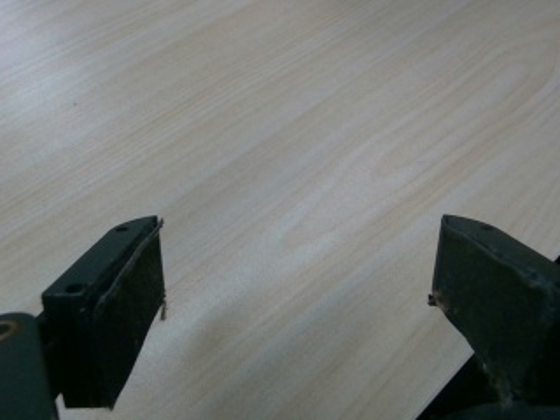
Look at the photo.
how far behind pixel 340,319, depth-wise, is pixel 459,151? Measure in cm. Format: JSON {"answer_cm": 3.5}
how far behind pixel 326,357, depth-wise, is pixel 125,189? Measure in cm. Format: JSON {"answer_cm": 3.0}
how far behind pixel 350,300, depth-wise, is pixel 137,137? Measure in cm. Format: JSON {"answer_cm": 3.4}
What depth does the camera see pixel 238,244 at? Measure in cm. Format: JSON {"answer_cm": 14.2}
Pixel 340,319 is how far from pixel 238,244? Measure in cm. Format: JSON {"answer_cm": 4.5}
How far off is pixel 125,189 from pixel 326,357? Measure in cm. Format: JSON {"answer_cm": 10.0}
